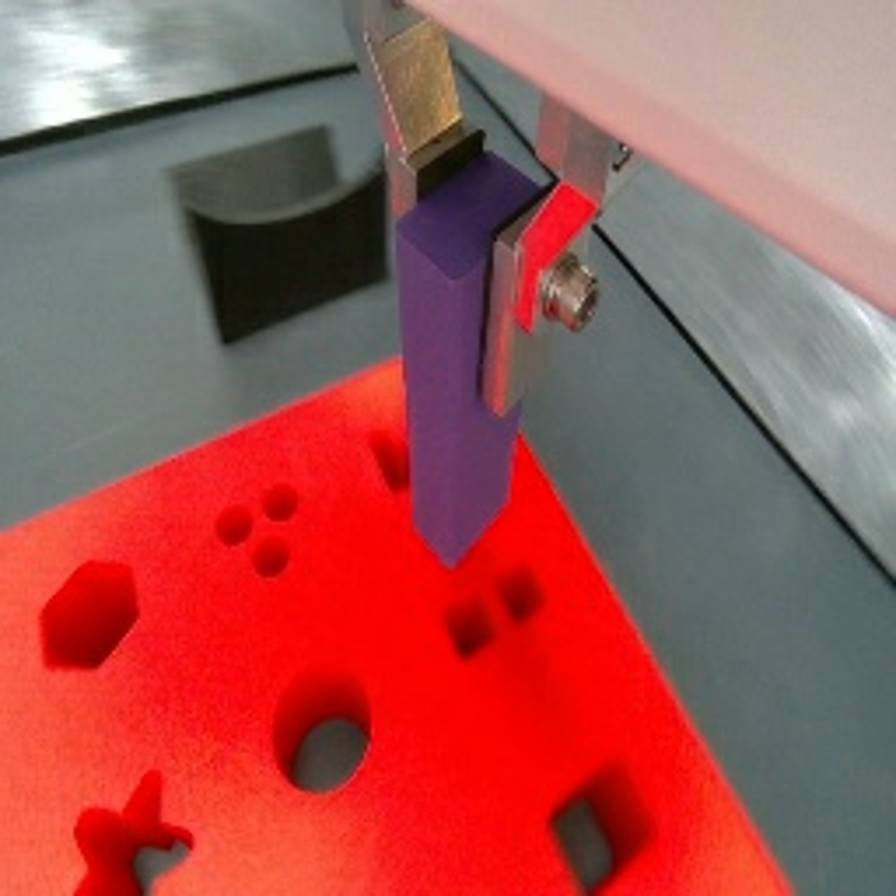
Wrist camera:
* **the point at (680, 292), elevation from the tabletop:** 0.6 inches
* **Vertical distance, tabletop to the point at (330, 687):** 1.3 inches
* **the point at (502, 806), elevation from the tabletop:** 2.0 inches
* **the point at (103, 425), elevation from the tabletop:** 0.0 inches
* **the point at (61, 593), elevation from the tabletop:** 1.9 inches
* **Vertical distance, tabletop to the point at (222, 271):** 1.6 inches
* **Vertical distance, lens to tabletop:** 9.9 inches
